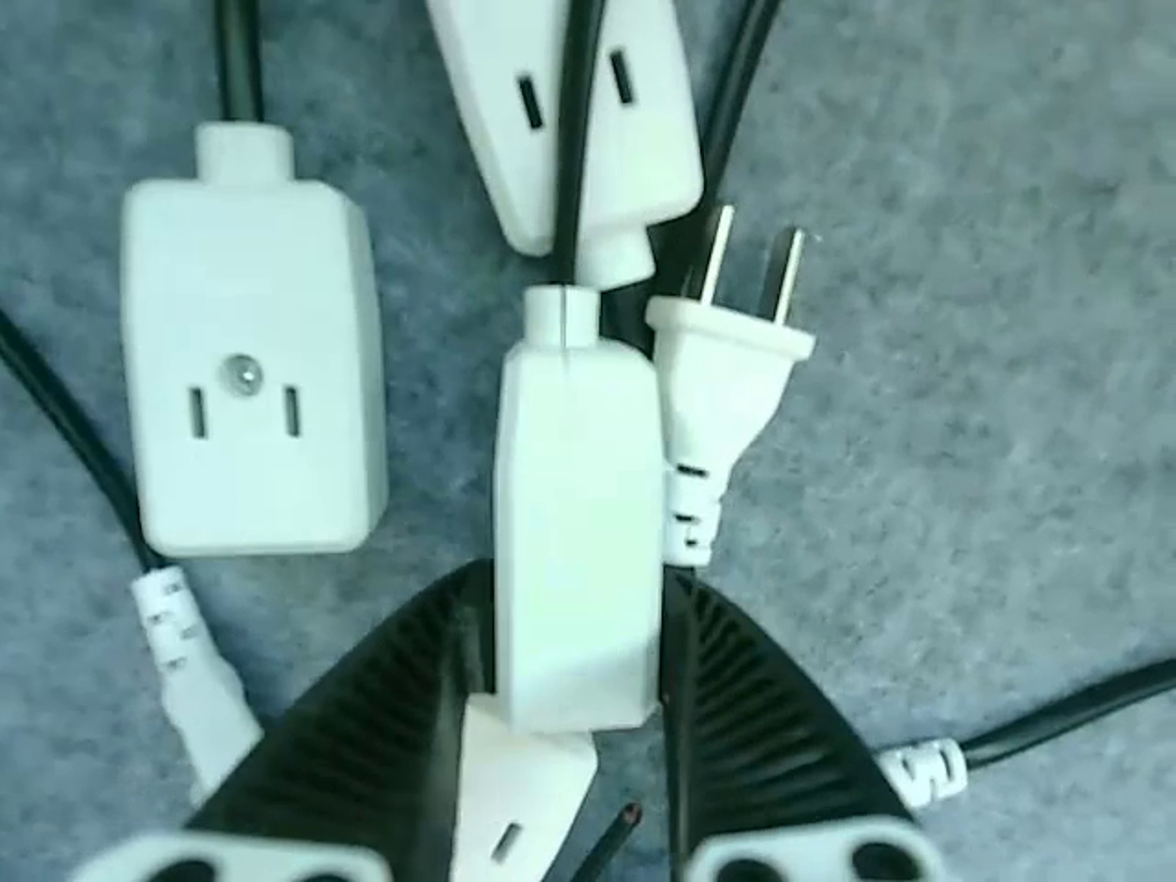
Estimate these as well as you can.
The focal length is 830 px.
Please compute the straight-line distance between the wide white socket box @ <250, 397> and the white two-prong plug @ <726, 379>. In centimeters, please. Estimated: 6.7 centimeters.
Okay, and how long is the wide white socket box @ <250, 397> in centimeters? 5.9 centimeters.
